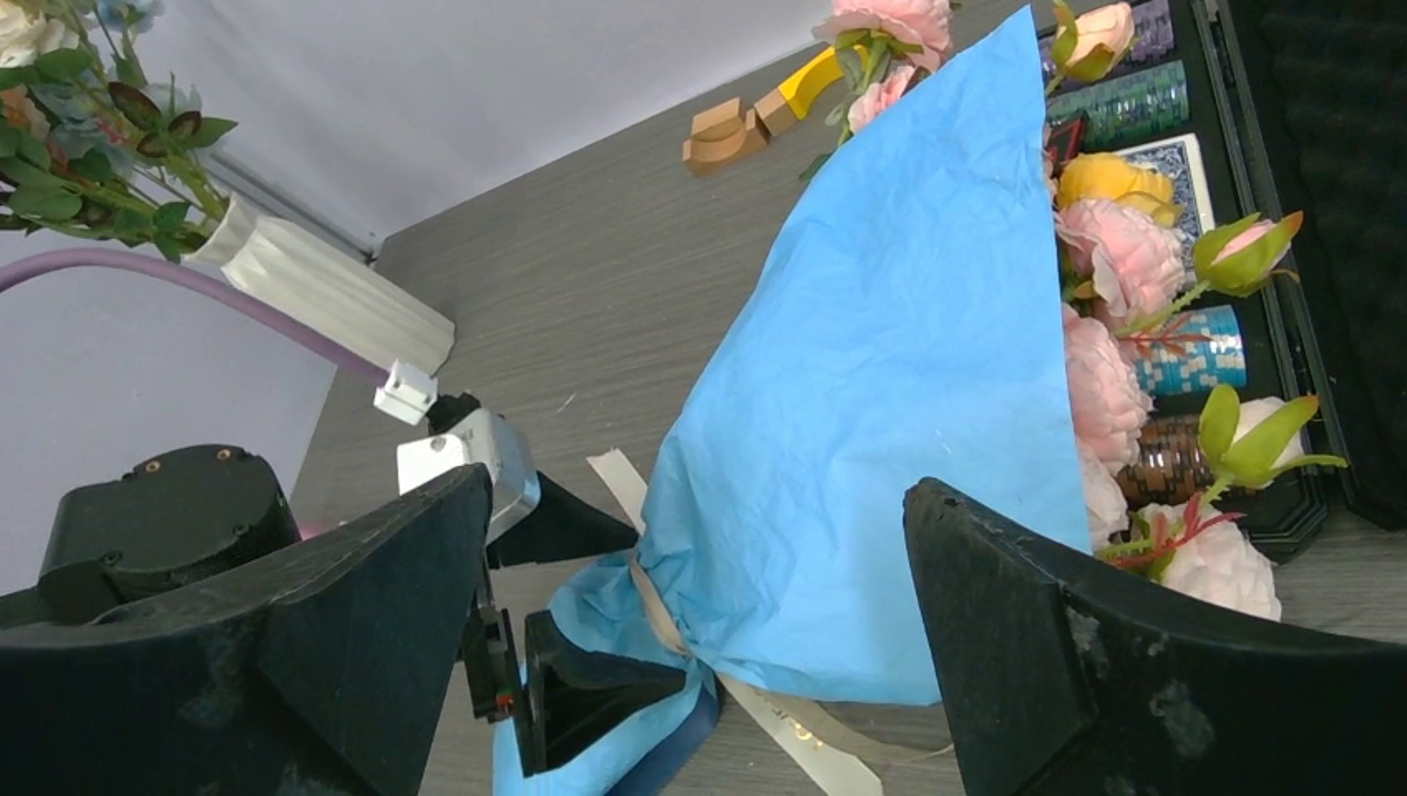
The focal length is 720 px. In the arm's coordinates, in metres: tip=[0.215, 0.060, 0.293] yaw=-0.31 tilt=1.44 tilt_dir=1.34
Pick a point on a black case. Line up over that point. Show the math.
Black case: pixel (1291, 62)
Where the gripper would land: (1013, 680)
Error right in the image: about 0.202 m
Error up in the image: about 0.266 m
Image right, in the arm's axes = (cos(yaw), sin(yaw)) = (cos(-0.31), sin(-0.31)) = (0.952, -0.305)
Image up, in the arm's axes = (-sin(yaw), cos(yaw)) = (0.305, 0.952)
Move = error right * image right + error up * image up = 0.202 * (0.952, -0.305) + 0.266 * (0.305, 0.952) = (0.273, 0.192) m
Goal = tip + move = (0.215, 0.060) + (0.273, 0.192) = (0.488, 0.252) m
Distance to move = sqrt(0.273^2 + 0.192^2) = 0.334 m
Lined up before moving (within 0.02 m)? 0.334 >= 0.02, so no
